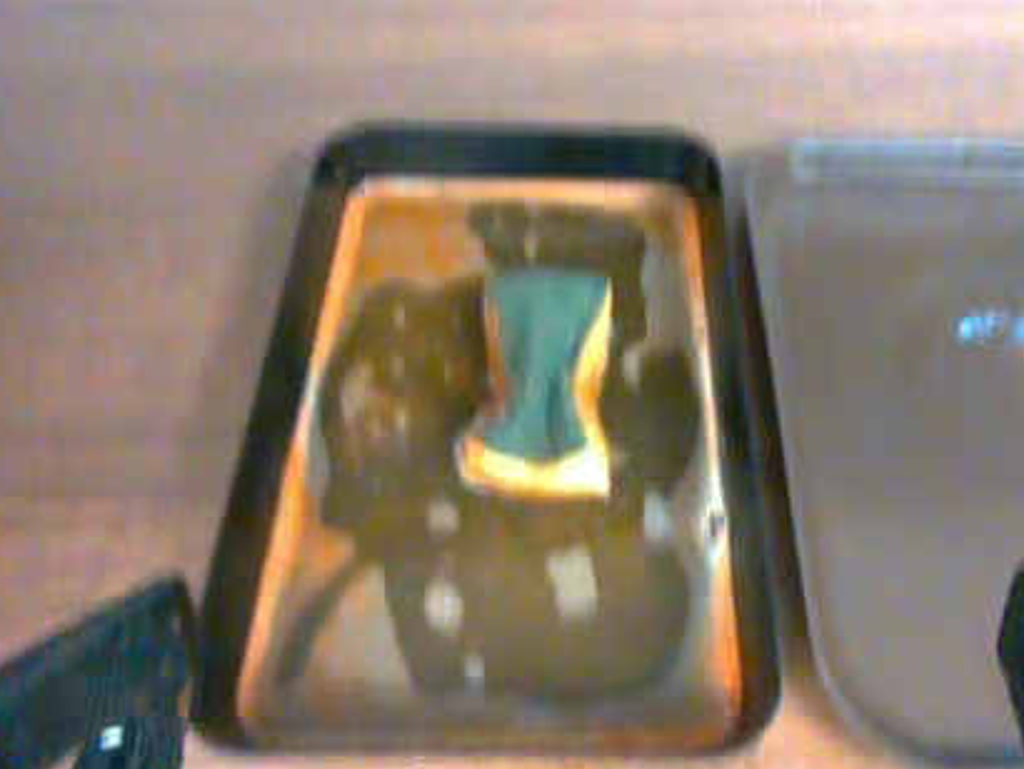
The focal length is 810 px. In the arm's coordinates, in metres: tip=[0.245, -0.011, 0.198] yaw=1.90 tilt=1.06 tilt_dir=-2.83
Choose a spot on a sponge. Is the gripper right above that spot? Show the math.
Sponge: pixel (545, 378)
Spot straight below the gripper: below the picture
Gap right in the picture ~ -0.017 m
Gap up in the picture ~ 0.143 m
Picture right, in the arm's axes = (cos(yaw), sin(yaw)) = (cos(1.90), sin(1.90)) = (-0.323, 0.946)
Picture up, in the arm's axes = (-sin(yaw), cos(yaw)) = (-0.946, -0.323)
Move = gap right * picture right + gap up * picture up = -0.017 * (-0.323, 0.946) + 0.143 * (-0.946, -0.323) = (-0.130, -0.062) m
New position = tip + move = (0.245, -0.011) + (-0.130, -0.062) = (0.115, -0.073) m
Distance to move = sqrt((-0.130)**2 + (-0.062)**2) = 0.144 m
Lined up (within 0.02 m)? 0.144 >= 0.02, so no
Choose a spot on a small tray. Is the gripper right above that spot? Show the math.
Small tray: pixel (293, 453)
Spot straight below the gripper: below the picture
Gap right in the picture ~ -0.118 m
Gap up in the picture ~ 0.116 m
Picture right, in the arm's axes = (cos(yaw), sin(yaw)) = (cos(1.90), sin(1.90)) = (-0.323, 0.946)
Picture up, in the arm's axes = (-sin(yaw), cos(yaw)) = (-0.946, -0.323)
Move = gap right * picture right + gap up * picture up = -0.118 * (-0.323, 0.946) + 0.116 * (-0.946, -0.323) = (-0.072, -0.149) m
New position = tip + move = (0.245, -0.011) + (-0.072, -0.149) = (0.173, -0.160) m
Distance to move = sqrt((-0.072)**2 + (-0.149)**2) = 0.165 m
Lined up (within 0.02 m)? 0.165 >= 0.02, so no
